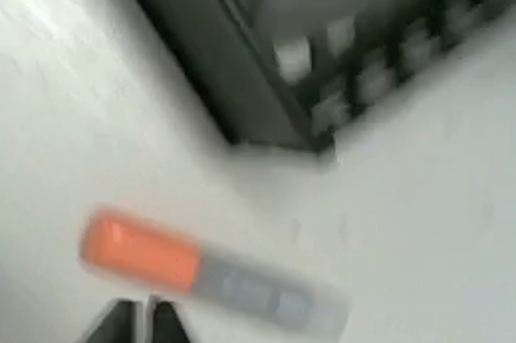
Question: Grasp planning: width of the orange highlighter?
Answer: 0.8 inches

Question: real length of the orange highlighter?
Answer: 4.8 inches

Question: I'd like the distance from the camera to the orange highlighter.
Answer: 12.4 inches

